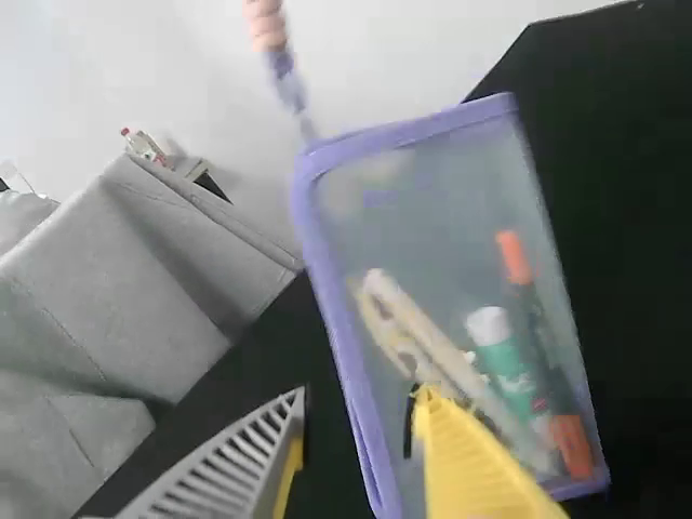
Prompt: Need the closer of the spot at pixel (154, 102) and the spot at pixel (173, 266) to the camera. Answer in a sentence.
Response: It looks like the spot at pixel (173, 266) is nearer.

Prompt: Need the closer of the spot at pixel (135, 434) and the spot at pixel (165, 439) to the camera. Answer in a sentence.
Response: It looks like the spot at pixel (165, 439) is nearer.

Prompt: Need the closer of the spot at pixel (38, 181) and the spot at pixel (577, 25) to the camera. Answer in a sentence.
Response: It looks like the spot at pixel (577, 25) is nearer.

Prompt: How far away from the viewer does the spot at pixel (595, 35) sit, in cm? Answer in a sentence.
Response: It's roughly 59.2 cm from the lens.

